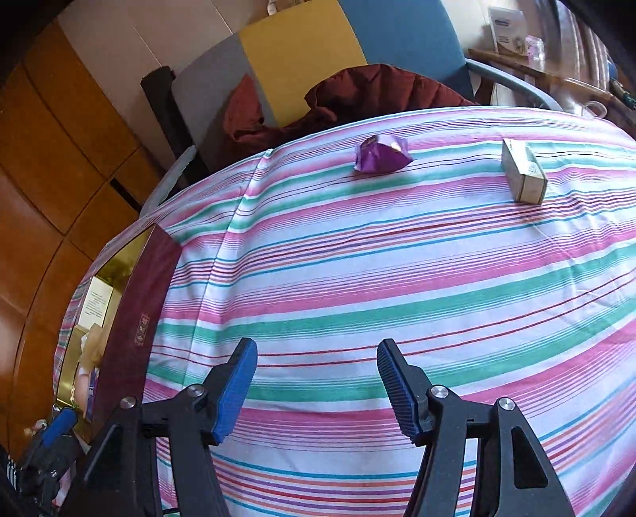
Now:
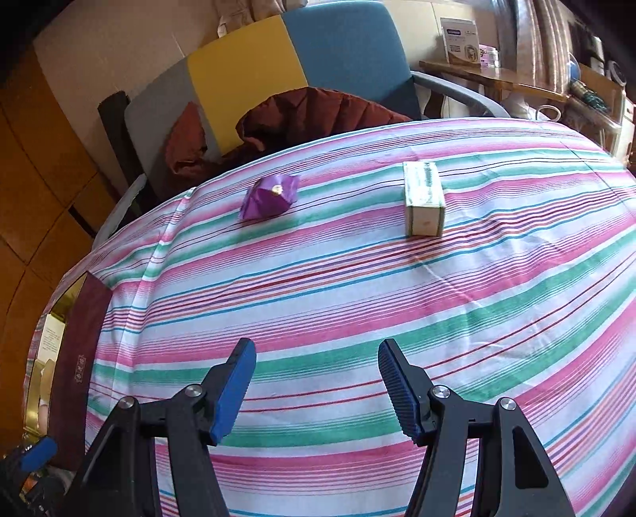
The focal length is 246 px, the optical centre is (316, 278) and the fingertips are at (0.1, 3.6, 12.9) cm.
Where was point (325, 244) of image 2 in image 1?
[450, 200]
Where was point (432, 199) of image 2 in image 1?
[537, 172]
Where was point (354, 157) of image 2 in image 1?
[447, 131]
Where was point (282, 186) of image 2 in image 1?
[398, 144]
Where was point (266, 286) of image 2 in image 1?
[402, 233]
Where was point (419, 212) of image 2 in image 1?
[529, 180]
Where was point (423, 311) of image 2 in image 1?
[543, 261]
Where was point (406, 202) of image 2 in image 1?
[515, 172]
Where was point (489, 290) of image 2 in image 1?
[580, 251]
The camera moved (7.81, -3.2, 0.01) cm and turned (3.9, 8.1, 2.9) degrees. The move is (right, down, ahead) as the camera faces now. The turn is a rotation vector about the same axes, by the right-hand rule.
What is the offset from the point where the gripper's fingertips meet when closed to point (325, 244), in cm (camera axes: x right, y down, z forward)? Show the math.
Match in image 1: (450, 200)
Lens distortion: too large to triangulate
Depth by eye ≈ 19.9 cm
Right of the camera = (x - centre x) · depth / focal length = (325 - 316) · 19.9 / 246 = 0.7 cm
Down from the camera = (y - centre y) · depth / focal length = (244 - 278) · 19.9 / 246 = -2.8 cm
From the fingertips = (right, down, depth) - fingertips = (0.7, -2.8, 19.9) - (0.1, 3.6, 12.9) = (0.6, -6.4, 7.0) cm
Is that point where the fingertips would close? no
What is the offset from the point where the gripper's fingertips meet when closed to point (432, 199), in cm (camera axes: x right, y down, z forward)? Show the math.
Match in image 1: (537, 172)
Lens distortion: too large to triangulate
Depth by eye ≈ 16.0 cm
Right of the camera ≈ 8.6 cm
Down from the camera ≈ -5.9 cm
From the fingertips = (right, down, depth) - fingertips = (8.6, -5.9, 16.0) - (0.1, 3.6, 12.9) = (8.5, -9.5, 3.1) cm
Is that point where the fingertips would close? no
